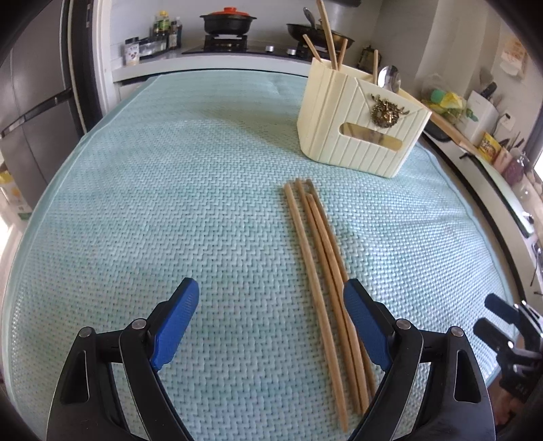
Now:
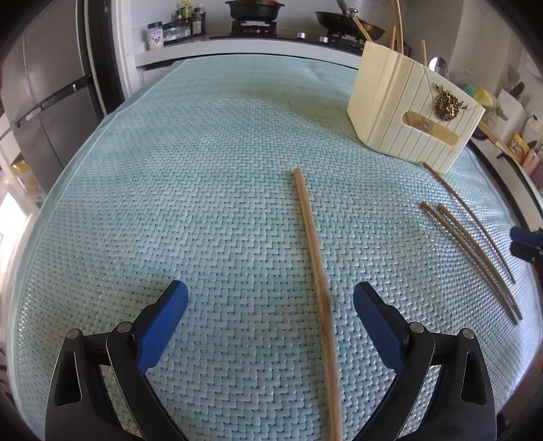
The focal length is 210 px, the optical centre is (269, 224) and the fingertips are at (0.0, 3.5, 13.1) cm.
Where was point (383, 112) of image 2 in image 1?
[320, 125]
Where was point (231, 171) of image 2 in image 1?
[182, 188]
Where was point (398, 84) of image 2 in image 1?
[333, 98]
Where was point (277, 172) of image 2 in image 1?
[219, 187]
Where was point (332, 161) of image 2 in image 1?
[270, 174]
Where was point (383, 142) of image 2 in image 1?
[322, 153]
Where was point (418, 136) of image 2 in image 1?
[357, 145]
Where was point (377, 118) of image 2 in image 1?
[315, 131]
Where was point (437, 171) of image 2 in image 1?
[383, 176]
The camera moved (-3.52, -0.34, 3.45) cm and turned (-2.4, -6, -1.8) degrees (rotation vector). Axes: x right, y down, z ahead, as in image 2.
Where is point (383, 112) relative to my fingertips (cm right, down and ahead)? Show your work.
In image 1: (320, 125)
Lens distortion: too large to triangulate
Estimated depth ≈ 17.8 cm
Right of the camera ≈ 12.2 cm
Down from the camera ≈ -12.1 cm
Offset = (right, down, depth) − fingertips = (12.2, -12.1, 17.8) − (0.0, 3.5, 13.1) = (12.2, -15.6, 4.7) cm
Would the fingertips close on that exact spot? no
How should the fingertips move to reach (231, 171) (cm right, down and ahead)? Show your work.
In image 1: (182, 188)
Lens distortion: too large to triangulate
Estimated depth ≈ 17.5 cm
Right of the camera ≈ -3.3 cm
Down from the camera ≈ -4.6 cm
Offset = (right, down, depth) − fingertips = (-3.3, -4.6, 17.5) − (0.0, 3.5, 13.1) = (-3.3, -8.1, 4.4) cm
Would the fingertips close on that exact spot? no
